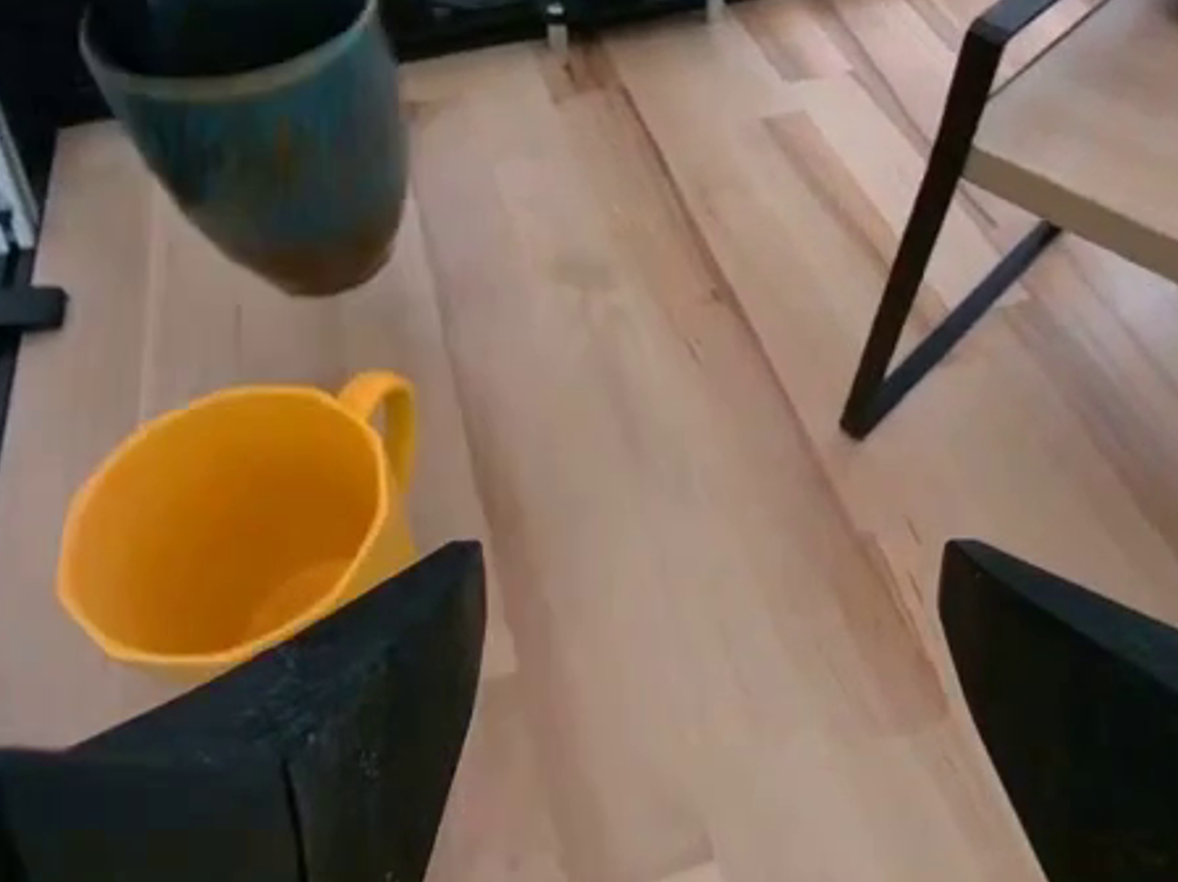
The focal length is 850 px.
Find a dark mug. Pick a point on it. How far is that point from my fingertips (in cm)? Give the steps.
Where the fingertips would meet: pixel (726, 570), depth: about 10.9 cm
Dark mug: pixel (261, 106), depth: about 27.3 cm
Ahead = object depth - fingertip depth = 27.3 - 10.9 = 16.4 cm
Right of the fingertips: about -13.5 cm
Down from the fingertips: about -12.2 cm
Total distance = sqrt(ahead^2 + right^2 + down^2) = sqrt(16.4^2 + (-13.5)^2 + (-12.2)^2) = 24.5 cm
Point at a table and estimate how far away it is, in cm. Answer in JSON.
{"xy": [625, 368], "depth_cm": 38.8}
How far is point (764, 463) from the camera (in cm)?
35.6
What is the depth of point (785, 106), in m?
0.510
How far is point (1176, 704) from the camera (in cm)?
6.6
